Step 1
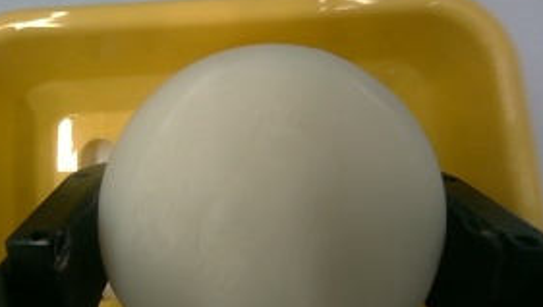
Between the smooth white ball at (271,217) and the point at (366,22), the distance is 2.4 in.
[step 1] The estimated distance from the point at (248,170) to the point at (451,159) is 2.8 in.
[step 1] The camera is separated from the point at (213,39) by 3.9 in.
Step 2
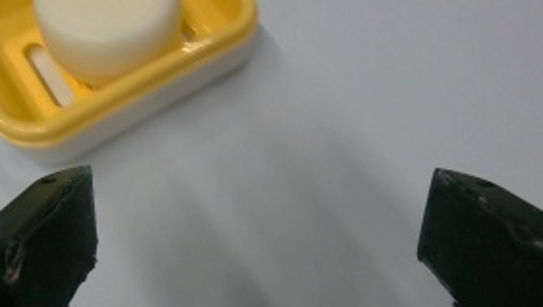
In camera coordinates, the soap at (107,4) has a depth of 6.7 in.
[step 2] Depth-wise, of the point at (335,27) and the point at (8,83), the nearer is the point at (8,83).
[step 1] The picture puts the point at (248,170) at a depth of 2.4 in.
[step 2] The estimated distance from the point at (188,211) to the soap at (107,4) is 3.8 in.
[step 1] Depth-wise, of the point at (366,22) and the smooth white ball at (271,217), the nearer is the smooth white ball at (271,217).
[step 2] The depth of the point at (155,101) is 7.3 in.
